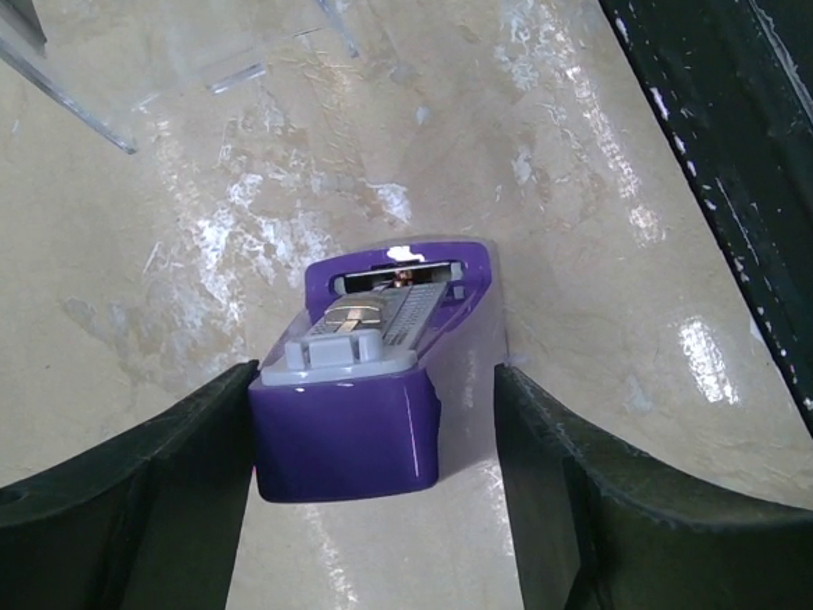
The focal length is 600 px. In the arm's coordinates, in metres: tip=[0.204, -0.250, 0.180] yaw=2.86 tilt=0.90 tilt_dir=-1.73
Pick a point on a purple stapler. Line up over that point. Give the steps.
Purple stapler: at (372, 387)
Spot straight below the gripper: (376, 380)
Gap right in the image ≈ 0.004 m
Gap up in the image ≈ 0.001 m
Image right, in the arm's axes = (cos(yaw), sin(yaw)) = (cos(2.86), sin(2.86)) = (-0.961, 0.278)
Image up, in the arm's axes = (-sin(yaw), cos(yaw)) = (-0.278, -0.961)
Move = gap right × image right + gap up × image up = 0.004 × (-0.961, 0.278) + 0.001 × (-0.278, -0.961) = (-0.004, 0.000) m
Target = tip + move = (0.204, -0.250) + (-0.004, 0.000) = (0.200, -0.250) m
Length of the move = √((-0.004)² + 0.000²) = 0.004 m
Lined up already (within 0.02 m)? 0.004 < 0.02, so yes
